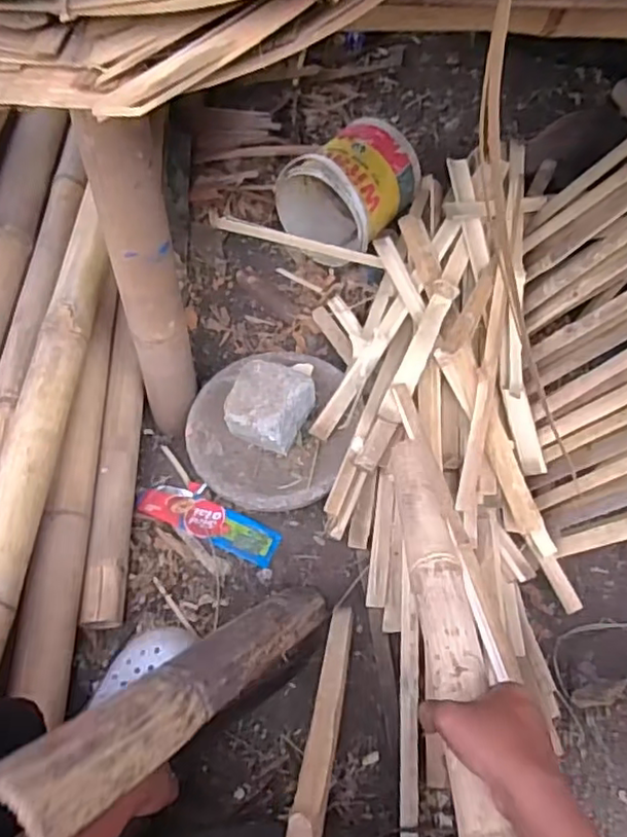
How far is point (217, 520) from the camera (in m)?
0.90
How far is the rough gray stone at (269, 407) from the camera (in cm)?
90.2
